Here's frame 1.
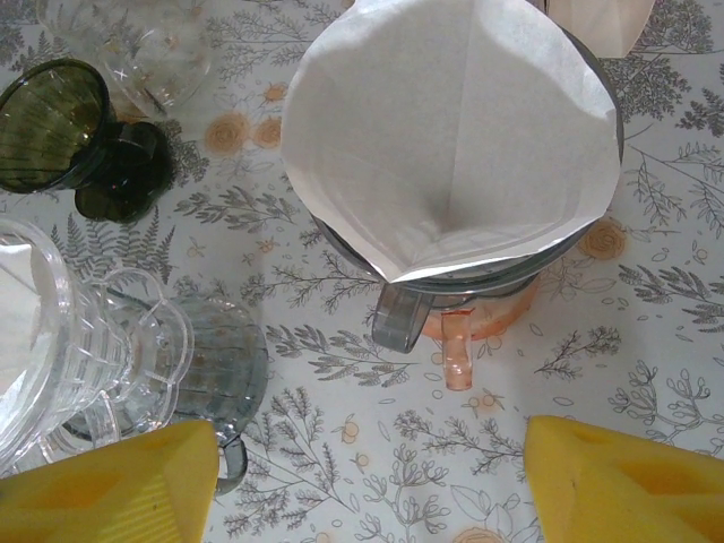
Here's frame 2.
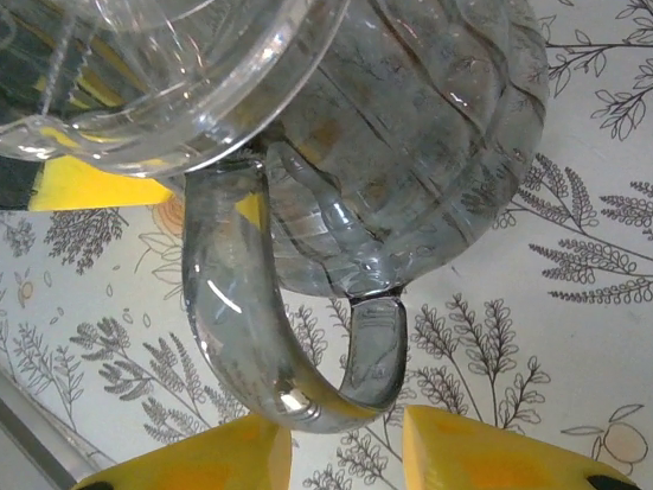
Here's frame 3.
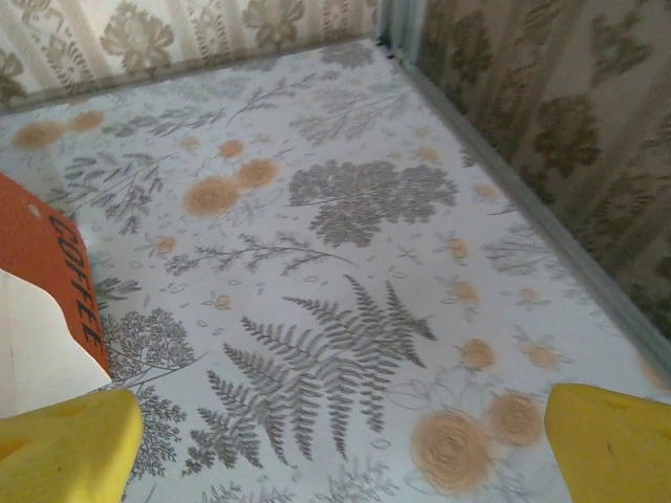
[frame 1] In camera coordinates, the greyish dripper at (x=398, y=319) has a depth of 14.9 centimeters.
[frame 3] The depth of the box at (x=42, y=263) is 21.4 centimeters.
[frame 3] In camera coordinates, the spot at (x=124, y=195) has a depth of 31.7 centimeters.
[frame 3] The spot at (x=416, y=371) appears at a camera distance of 23.9 centimeters.
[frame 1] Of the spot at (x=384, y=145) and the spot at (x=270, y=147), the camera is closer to the spot at (x=384, y=145).
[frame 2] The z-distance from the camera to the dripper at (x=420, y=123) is 8.8 centimeters.
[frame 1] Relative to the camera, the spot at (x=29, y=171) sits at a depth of 32.9 centimeters.
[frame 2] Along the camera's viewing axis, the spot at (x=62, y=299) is 20.4 centimeters out.
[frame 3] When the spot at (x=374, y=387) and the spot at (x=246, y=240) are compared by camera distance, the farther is the spot at (x=246, y=240).
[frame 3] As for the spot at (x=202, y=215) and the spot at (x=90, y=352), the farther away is the spot at (x=202, y=215).
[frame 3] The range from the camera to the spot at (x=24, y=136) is 35.6 centimeters.
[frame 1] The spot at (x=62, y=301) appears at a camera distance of 15.1 centimeters.
